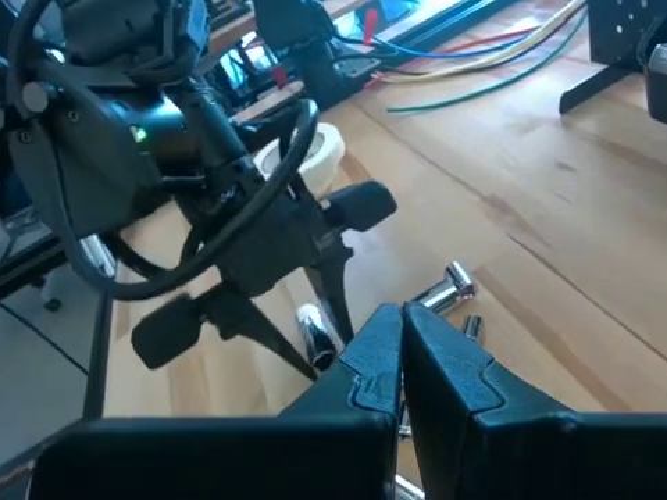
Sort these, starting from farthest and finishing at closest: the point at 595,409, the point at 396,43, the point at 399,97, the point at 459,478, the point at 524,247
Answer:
the point at 396,43
the point at 399,97
the point at 524,247
the point at 595,409
the point at 459,478

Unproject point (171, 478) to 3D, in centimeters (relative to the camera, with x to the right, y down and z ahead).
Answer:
(-1.3, 1.8, 3.7)

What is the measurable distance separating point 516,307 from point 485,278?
0.118 feet

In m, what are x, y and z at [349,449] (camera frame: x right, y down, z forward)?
(0.001, 0.015, 0.035)

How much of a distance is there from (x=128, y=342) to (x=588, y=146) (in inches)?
18.54

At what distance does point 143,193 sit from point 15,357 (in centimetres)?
252.0

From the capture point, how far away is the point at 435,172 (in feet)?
1.467

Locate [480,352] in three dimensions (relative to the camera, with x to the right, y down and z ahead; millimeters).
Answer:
(26, 18, 77)

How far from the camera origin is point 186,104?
255 millimetres

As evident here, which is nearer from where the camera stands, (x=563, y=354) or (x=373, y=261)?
(x=563, y=354)

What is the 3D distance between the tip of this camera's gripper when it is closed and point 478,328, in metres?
0.213

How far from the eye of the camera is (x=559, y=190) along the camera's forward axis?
1.176 ft

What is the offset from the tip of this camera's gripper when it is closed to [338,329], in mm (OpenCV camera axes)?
(-16, 37, 202)

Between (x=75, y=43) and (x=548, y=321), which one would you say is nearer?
(x=75, y=43)

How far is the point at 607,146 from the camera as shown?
37.0 cm

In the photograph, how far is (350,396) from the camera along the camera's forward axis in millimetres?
64

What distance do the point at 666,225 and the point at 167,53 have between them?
1.095ft

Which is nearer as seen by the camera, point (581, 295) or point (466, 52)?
point (581, 295)

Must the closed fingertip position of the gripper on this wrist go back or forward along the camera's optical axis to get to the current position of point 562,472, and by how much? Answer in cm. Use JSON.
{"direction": "back", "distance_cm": 7.3}

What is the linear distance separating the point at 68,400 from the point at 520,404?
2148 mm

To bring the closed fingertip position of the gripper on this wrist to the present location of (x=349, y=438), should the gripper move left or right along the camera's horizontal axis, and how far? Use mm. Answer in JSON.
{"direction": "left", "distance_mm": 19}

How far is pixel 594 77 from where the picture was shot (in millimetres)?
422

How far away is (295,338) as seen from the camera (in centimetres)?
36.5

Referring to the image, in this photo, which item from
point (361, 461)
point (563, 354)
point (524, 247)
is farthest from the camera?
point (524, 247)

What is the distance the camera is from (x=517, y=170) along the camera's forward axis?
15.67 inches

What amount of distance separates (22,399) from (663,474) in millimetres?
2424

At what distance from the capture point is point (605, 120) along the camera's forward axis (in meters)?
0.395
